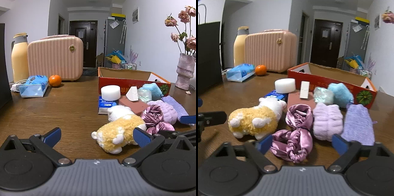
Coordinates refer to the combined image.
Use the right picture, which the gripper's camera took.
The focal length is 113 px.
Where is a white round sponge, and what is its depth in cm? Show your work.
Position in the image: (285, 85)
Opposite edges: (274, 87), (295, 85)
Size in the image = √((295 − 274)² + (87 − 85)²) = 21 px
True size ≈ 6.2 cm
Depth = focal length × true size / size in the image = 113 × 6.2 / 21 = 33.4 cm
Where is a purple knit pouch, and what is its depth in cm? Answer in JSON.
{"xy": [358, 122], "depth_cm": 22.1}
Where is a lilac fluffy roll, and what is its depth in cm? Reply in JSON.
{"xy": [327, 120], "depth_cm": 20.5}
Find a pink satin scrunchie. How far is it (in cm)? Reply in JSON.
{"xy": [294, 144], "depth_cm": 16.6}
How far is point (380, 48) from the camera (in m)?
1.303
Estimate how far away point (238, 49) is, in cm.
58.1
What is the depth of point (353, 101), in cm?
29.8
